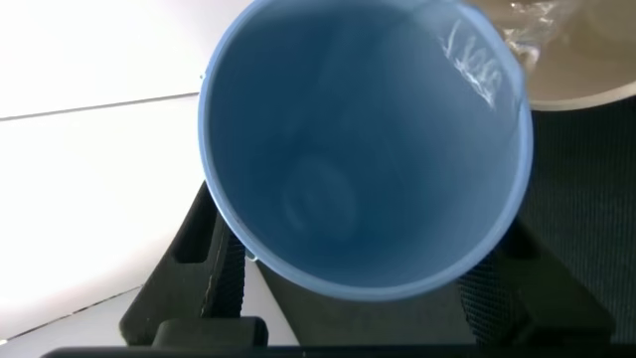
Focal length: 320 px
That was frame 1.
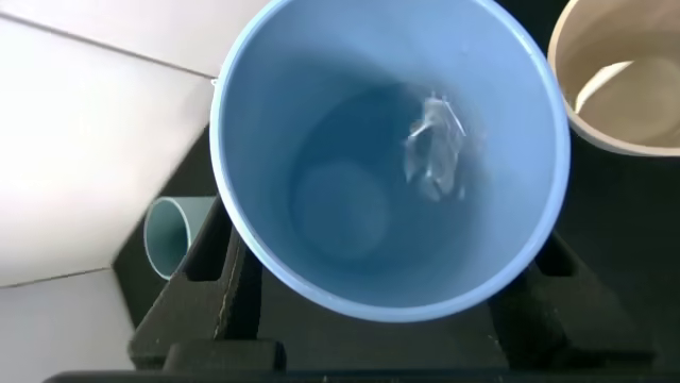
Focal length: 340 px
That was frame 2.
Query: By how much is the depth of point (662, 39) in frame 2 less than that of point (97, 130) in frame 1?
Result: 0.226m
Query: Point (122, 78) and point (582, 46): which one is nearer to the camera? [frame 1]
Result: point (582, 46)
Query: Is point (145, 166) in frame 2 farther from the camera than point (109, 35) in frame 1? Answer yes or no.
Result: yes
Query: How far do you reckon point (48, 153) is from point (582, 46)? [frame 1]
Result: about 0.524m
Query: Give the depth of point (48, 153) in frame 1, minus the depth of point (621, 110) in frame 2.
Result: 0.205m
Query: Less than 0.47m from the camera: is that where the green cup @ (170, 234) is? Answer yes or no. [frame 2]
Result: yes
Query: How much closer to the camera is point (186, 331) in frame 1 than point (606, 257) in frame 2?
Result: 0.138m
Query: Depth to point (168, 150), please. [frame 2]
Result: about 0.457m
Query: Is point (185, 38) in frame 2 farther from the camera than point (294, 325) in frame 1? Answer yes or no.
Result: no
